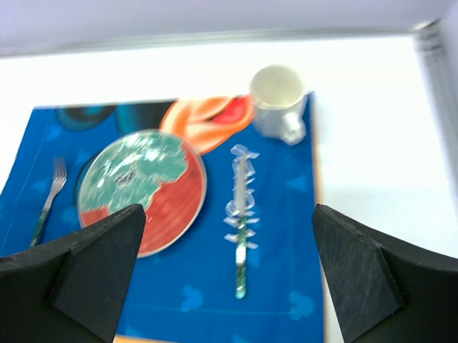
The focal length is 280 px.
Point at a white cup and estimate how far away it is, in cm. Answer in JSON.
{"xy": [277, 89], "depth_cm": 44.3}
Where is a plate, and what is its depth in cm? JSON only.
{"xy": [150, 168], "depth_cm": 49.2}
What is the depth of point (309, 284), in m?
0.392
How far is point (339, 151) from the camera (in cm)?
46.5
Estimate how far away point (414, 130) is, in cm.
46.1
